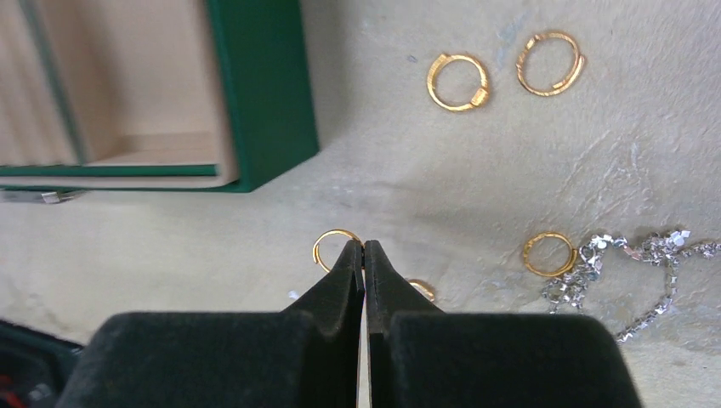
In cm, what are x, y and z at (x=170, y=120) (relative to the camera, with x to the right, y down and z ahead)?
(-7.6, -3.5, 14.2)

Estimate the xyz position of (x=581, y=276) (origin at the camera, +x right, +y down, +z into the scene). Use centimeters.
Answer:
(9.1, 2.8, 15.6)

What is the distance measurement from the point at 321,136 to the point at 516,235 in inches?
3.82

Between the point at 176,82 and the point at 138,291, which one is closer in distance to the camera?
the point at 176,82

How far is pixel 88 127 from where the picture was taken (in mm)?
138

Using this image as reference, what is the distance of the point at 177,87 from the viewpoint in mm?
135

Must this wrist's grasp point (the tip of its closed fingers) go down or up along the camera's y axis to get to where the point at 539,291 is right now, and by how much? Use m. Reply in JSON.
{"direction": "down", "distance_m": 0.021}

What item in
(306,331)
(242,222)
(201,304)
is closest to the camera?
(306,331)

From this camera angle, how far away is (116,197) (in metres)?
0.223

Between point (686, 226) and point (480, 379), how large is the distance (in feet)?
0.514

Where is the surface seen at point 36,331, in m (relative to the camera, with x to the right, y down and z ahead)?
(-0.281, 0.103, 0.310)

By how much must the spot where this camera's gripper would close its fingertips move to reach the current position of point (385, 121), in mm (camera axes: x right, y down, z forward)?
(9, -53, 9)

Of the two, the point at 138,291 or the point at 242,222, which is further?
the point at 138,291

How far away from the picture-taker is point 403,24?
142mm

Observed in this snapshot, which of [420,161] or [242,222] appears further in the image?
[242,222]

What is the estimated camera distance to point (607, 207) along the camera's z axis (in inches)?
5.72

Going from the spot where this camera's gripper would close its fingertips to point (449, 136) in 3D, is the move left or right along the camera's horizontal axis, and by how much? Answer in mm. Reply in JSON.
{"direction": "right", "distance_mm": 36}

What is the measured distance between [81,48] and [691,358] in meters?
0.274

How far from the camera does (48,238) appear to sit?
25.7 centimetres

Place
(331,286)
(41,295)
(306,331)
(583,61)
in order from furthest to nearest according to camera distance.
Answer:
(41,295) > (583,61) > (331,286) > (306,331)

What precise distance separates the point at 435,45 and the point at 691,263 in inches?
5.20

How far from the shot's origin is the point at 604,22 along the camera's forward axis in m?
0.124

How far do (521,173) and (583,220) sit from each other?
3.2cm

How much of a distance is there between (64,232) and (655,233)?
1.107 feet

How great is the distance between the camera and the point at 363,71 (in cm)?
15.3

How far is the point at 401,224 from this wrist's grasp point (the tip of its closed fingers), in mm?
31

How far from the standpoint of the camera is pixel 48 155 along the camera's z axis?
0.479 feet
